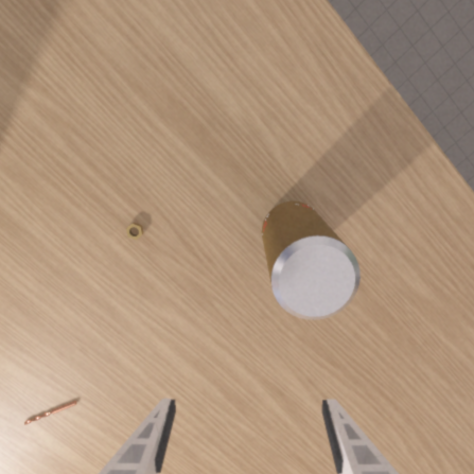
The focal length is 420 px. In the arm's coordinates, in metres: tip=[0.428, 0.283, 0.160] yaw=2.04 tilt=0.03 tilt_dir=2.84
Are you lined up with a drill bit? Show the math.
Drill bit: at (53, 411)
Going straight down, the gripper lands at: (244, 256)
Error right in the image ≈ -0.194 m
Error up in the image ≈ -0.164 m
Image right, in the arm's axes = (cos(yaw), sin(yaw)) = (cos(2.04), sin(2.04)) = (-0.452, 0.892)
Image up, in the arm's axes = (-sin(yaw), cos(yaw)) = (-0.892, -0.452)
Move = error right * image right + error up * image up = -0.194 * (-0.452, 0.892) + (-0.164) * (-0.892, -0.452) = (0.234, -0.099) m
Goal = tip + move = (0.428, 0.283) + (0.234, -0.099) = (0.662, 0.184) m
Length of the move = sqrt(0.234^2 + (-0.099)^2) = 0.254 m
Lined up (within 0.02 m)? 0.254 >= 0.02, so no
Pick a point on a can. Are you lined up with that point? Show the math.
Can: at (308, 262)
Going straight down, the gripper lands at: (244, 256)
Error right in the image ≈ 0.036 m
Error up in the image ≈ 0.036 m
Image right, in the arm's axes = (cos(yaw), sin(yaw)) = (cos(2.04), sin(2.04)) = (-0.452, 0.892)
Image up, in the arm's axes = (-sin(yaw), cos(yaw)) = (-0.892, -0.452)
Move = error right * image right + error up * image up = 0.036 * (-0.452, 0.892) + 0.036 * (-0.892, -0.452) = (-0.048, 0.016) m
Goal = tip + move = (0.428, 0.283) + (-0.048, 0.016) = (0.380, 0.299) m
Length of the move = sqrt((-0.048)^2 + 0.016^2) = 0.051 m
Lined up (within 0.02 m)? 0.051 >= 0.02, so no
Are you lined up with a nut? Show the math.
Nut: at (132, 234)
Going straight down, the gripper lands at: (244, 256)
Error right in the image ≈ -0.098 m
Error up in the image ≈ 0.021 m
Image right, in the arm's axes = (cos(yaw), sin(yaw)) = (cos(2.04), sin(2.04)) = (-0.452, 0.892)
Image up, in the arm's axes = (-sin(yaw), cos(yaw)) = (-0.892, -0.452)
Move = error right * image right + error up * image up = -0.098 * (-0.452, 0.892) + 0.021 * (-0.892, -0.452) = (0.026, -0.097) m
Goal = tip + move = (0.428, 0.283) + (0.026, -0.097) = (0.454, 0.186) m
Length of the move = sqrt(0.026^2 + (-0.097)^2) = 0.100 m
Lined up (within 0.02 m)? 0.100 >= 0.02, so no
